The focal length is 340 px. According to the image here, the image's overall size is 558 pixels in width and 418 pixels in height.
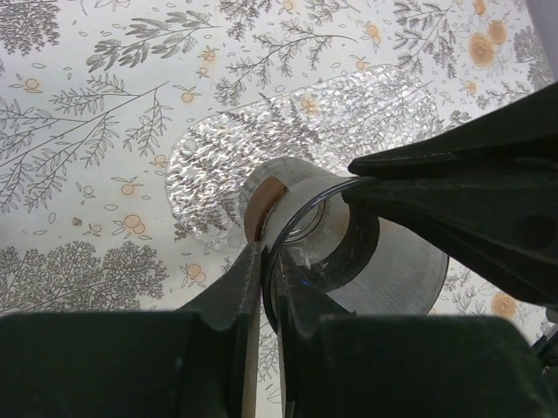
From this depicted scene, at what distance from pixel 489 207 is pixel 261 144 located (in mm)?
229

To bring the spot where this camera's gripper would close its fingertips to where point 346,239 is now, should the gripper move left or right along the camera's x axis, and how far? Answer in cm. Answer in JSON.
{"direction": "right", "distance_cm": 4.3}

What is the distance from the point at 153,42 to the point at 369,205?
0.770ft

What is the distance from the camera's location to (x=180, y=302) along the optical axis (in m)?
0.265

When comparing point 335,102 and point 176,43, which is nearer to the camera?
point 176,43

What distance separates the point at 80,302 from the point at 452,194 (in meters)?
0.246

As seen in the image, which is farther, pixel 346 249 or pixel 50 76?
pixel 50 76

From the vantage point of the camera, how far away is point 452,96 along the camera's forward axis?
1.253ft

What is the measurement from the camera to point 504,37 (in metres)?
0.420

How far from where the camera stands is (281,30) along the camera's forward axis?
0.310 metres

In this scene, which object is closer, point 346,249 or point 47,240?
point 346,249

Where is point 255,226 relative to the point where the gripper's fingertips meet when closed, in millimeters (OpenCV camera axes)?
(-7, -11, 22)

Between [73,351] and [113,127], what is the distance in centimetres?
25.7

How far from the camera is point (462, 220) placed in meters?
0.091

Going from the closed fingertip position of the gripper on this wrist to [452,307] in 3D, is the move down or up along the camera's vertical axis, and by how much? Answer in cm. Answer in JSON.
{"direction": "down", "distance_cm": 8.4}

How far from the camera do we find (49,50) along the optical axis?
0.244m

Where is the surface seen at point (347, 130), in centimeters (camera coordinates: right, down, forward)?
(7.2, -7.9, 32.8)

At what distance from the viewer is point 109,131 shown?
10.02 inches

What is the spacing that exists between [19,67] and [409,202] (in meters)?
0.273

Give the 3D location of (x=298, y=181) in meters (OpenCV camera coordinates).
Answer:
(0.014, -0.016, 0.177)

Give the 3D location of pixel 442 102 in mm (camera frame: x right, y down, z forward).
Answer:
(189, -122, 376)

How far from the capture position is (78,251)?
24.2 cm

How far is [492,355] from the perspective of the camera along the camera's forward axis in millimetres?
31

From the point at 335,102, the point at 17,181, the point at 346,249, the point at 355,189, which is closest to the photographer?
the point at 355,189

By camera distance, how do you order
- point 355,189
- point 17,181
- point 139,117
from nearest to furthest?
point 355,189
point 17,181
point 139,117

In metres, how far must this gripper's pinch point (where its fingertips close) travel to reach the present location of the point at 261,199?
0.038

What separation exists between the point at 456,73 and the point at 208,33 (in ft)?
0.927
